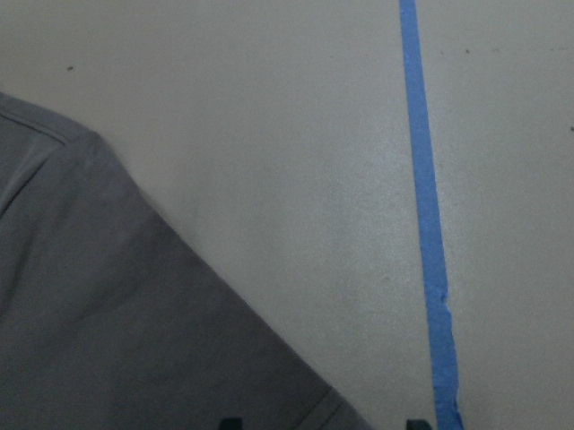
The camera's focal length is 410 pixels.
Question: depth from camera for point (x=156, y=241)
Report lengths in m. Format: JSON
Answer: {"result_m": 0.204}

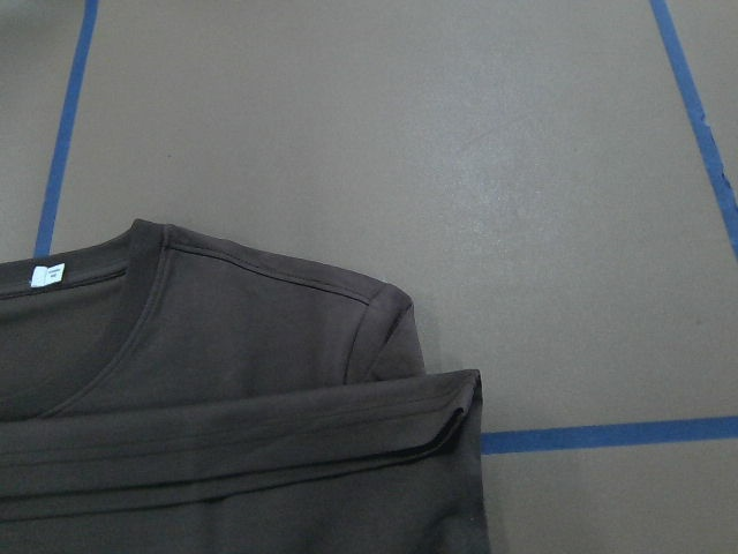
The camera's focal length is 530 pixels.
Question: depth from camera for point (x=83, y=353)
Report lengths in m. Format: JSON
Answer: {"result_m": 0.293}

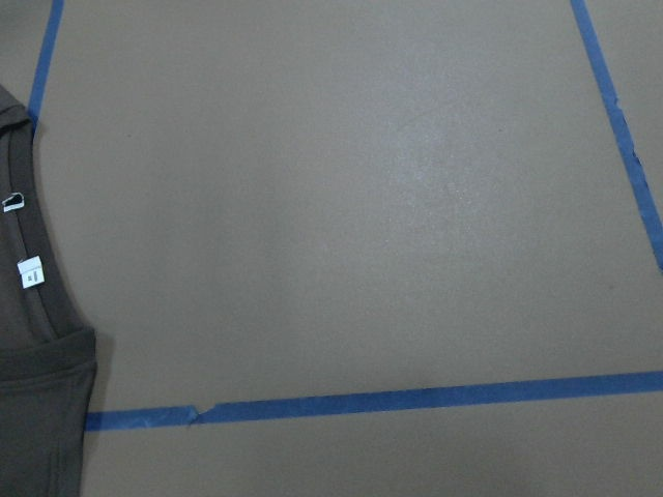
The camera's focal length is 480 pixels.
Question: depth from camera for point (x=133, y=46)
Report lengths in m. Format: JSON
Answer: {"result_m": 0.366}

